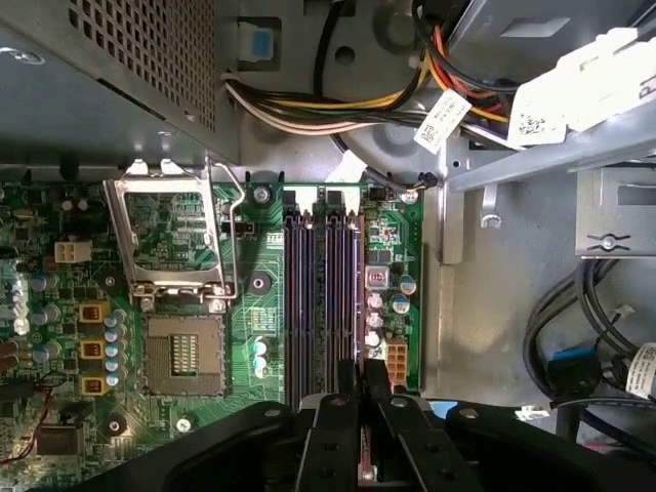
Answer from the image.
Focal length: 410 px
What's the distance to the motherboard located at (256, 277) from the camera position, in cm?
around 20.1cm

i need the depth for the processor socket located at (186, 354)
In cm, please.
around 20.3cm

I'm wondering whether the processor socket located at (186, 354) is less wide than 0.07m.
yes

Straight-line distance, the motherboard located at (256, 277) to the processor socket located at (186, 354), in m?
around 0.053m

